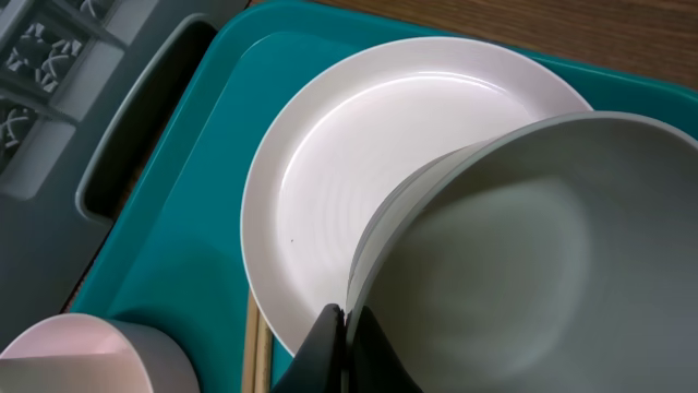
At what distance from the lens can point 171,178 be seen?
23.8cm

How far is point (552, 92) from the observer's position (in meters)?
0.169

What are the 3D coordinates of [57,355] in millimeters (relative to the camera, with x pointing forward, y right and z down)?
(177, -146, 81)

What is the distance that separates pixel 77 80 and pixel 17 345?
0.145 m

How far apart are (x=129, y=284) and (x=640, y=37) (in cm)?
33.4

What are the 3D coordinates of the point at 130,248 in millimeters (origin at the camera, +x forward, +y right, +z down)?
(231, -142, 35)

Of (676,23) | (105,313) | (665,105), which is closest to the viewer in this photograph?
(665,105)

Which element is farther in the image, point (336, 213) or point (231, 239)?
point (231, 239)

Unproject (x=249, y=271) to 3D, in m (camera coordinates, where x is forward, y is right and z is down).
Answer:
(0.187, -0.051, 0.040)

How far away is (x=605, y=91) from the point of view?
0.172 meters

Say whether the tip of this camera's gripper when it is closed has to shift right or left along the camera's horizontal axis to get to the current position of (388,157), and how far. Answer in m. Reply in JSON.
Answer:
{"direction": "right", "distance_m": 0.024}

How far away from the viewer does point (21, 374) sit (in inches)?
5.52

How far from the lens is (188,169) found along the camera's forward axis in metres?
0.239

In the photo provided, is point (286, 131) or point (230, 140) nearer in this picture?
point (286, 131)

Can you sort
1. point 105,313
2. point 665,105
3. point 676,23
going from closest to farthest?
1. point 665,105
2. point 676,23
3. point 105,313

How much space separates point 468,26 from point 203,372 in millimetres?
258

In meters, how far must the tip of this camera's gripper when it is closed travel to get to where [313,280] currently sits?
0.100

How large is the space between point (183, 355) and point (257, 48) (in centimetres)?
20.3

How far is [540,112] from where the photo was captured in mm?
174

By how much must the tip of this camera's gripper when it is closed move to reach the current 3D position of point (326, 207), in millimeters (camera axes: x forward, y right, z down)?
(105, -11, -28)

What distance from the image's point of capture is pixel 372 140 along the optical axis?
20.2 cm

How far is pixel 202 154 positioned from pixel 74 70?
82mm

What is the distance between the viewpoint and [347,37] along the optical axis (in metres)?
0.225

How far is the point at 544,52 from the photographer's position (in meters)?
0.198

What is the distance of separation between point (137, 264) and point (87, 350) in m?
0.065

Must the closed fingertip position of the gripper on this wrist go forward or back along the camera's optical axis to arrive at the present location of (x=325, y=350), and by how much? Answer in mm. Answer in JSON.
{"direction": "back", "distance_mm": 27}

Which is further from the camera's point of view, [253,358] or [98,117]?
[98,117]
